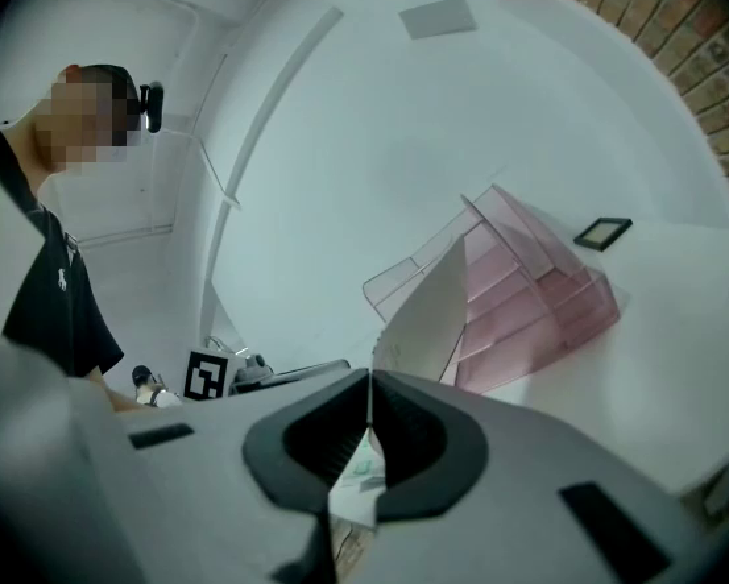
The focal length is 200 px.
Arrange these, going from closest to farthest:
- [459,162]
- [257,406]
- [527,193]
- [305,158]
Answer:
1. [257,406]
2. [527,193]
3. [459,162]
4. [305,158]

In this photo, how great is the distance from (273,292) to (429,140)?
107.6cm

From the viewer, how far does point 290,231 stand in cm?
90.8

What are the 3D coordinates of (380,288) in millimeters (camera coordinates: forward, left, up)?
(390, -31, 7)

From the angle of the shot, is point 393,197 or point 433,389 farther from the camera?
point 393,197

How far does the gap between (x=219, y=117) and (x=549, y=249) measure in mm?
1968

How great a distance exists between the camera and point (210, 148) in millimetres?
1064

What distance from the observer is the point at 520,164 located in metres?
0.39

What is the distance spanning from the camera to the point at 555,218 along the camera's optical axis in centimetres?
38.5

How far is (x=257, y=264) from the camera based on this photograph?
3.750ft

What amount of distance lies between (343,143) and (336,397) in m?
0.82

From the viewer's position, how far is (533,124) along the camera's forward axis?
326 mm

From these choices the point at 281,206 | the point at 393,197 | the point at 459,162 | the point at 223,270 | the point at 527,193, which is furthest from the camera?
the point at 223,270

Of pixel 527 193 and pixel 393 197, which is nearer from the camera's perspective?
pixel 527 193

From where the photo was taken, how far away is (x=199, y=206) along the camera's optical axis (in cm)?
138.1

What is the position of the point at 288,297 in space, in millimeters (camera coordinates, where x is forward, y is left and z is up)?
(1067, 420, -32)

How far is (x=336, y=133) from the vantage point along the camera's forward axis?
2.088ft

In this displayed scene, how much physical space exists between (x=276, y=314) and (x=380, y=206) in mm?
914

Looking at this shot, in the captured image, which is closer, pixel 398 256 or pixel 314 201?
pixel 398 256

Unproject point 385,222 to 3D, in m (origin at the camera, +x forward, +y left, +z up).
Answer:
(0.655, -0.071, 0.241)

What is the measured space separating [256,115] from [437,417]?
51.93 inches

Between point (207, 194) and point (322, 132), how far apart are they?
1.21m

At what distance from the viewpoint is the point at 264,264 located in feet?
3.61
